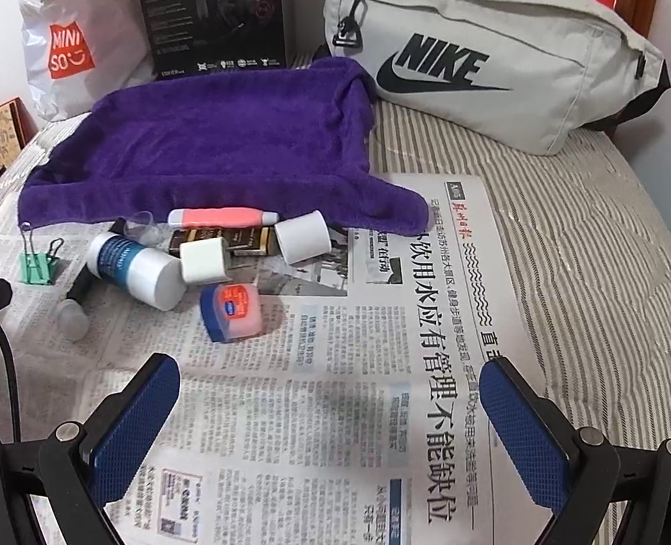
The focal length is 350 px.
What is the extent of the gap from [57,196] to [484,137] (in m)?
0.44

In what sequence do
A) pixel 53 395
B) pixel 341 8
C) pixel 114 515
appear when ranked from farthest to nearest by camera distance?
1. pixel 341 8
2. pixel 53 395
3. pixel 114 515

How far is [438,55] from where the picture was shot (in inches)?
11.66

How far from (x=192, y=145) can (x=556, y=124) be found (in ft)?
1.24

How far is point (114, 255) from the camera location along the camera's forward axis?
8.05 inches

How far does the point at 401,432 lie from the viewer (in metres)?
0.17

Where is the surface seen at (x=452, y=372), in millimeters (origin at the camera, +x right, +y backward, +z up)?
(66, -185, -57)

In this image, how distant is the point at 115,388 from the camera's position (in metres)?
0.18

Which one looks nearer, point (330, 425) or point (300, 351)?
point (330, 425)

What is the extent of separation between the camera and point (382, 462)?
0.16m

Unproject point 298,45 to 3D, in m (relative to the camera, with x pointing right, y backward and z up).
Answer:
(-0.059, -0.484, 0.365)

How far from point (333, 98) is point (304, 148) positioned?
0.08 m

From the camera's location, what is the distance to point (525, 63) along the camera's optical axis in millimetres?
258

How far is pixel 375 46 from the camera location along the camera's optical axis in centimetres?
32.4

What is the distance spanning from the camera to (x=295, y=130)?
0.33 metres

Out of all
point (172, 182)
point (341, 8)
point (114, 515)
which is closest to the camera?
point (114, 515)

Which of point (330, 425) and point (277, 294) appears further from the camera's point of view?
point (277, 294)

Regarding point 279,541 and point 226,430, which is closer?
point 279,541

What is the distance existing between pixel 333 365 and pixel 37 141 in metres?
0.57

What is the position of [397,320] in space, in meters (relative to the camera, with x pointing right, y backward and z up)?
(0.038, -0.214, -0.030)

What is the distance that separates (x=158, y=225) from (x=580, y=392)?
1.107 ft

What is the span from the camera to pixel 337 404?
178 millimetres

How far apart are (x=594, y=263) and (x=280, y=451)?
276 millimetres
